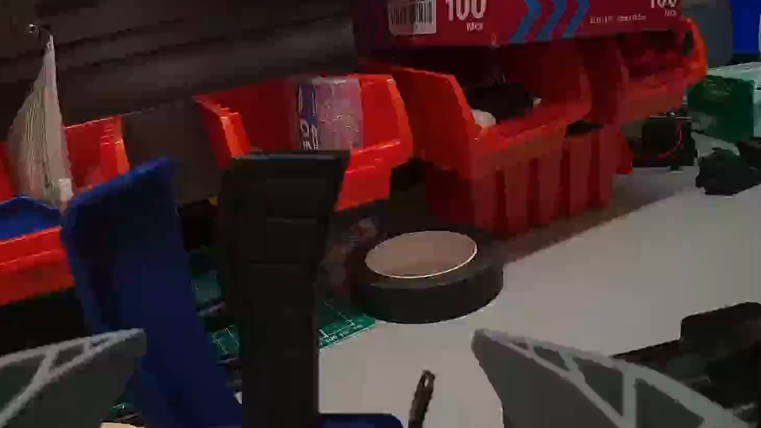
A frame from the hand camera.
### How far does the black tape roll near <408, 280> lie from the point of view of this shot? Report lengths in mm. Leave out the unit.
326

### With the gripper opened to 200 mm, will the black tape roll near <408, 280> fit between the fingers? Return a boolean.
true

